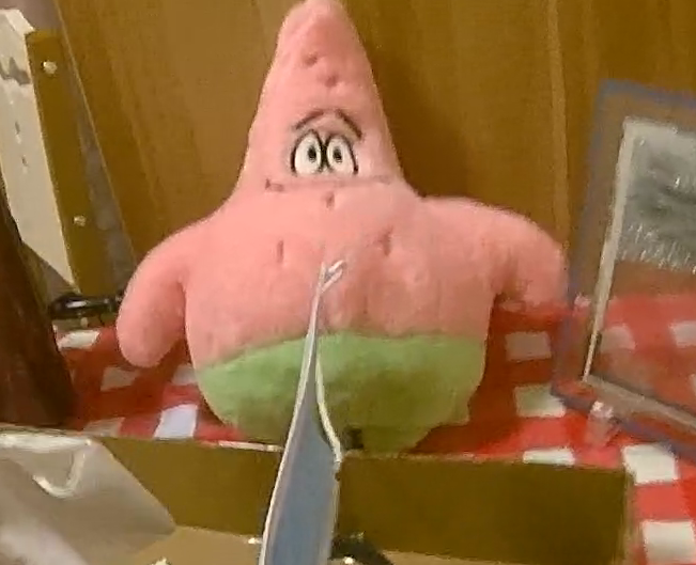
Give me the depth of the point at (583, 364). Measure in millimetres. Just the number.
421
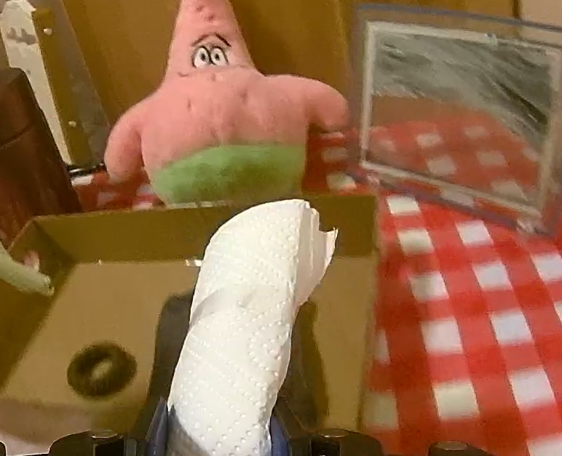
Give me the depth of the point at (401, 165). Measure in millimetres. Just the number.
512
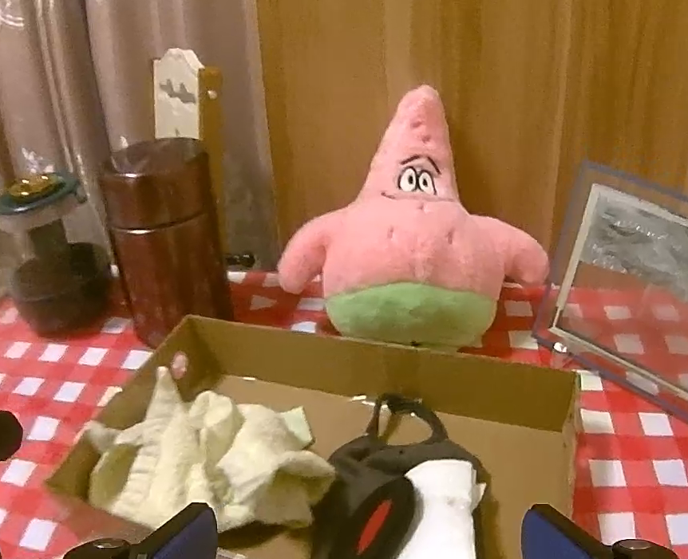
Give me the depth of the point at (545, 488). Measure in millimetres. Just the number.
403
